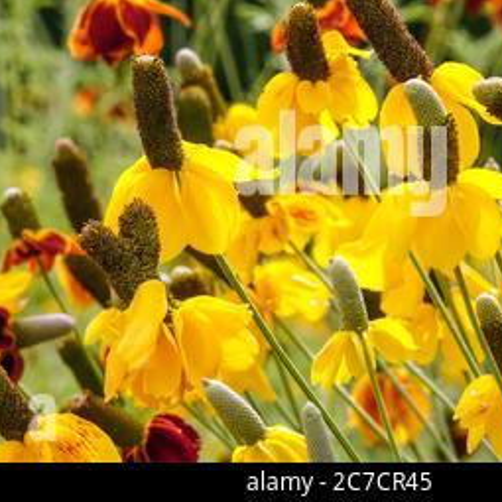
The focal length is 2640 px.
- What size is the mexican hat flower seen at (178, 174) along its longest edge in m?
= 0.045
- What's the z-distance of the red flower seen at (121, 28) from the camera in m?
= 0.734
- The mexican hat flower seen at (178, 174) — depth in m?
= 0.573
